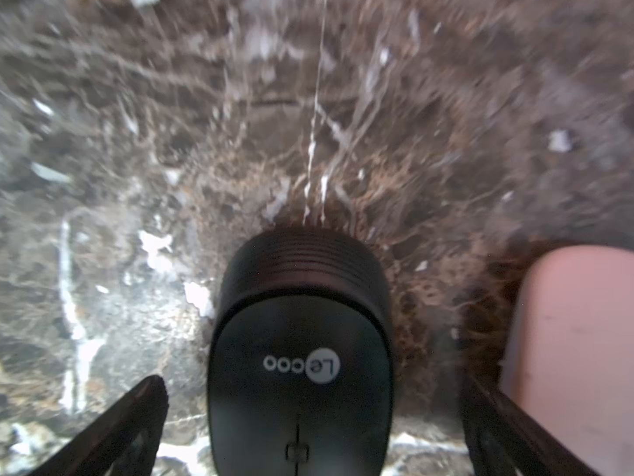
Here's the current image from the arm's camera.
what's the in-plane offset to the black mouse at (299, 352) from the tool tip's line
Answer in centimeters. Reply in plain English. Answer: Correction is 0.3 cm to the left and 2.5 cm up.
Is the pale pink-cream mouse at (603, 352) to the gripper's left or to its right? Reply in plain English. Answer: It's right for the pale pink-cream mouse at (603, 352).
To aim straight at the pale pink-cream mouse at (603, 352), how far up or down in the tool frame should the gripper travel? Answer in centimeters. Reply in plain English. Answer: 1.3 cm up in the tool frame.
distance from camera to the pale pink-cream mouse at (603, 352)? Answer in centimeters. Reply in plain English. Answer: Close to 9.2 cm.
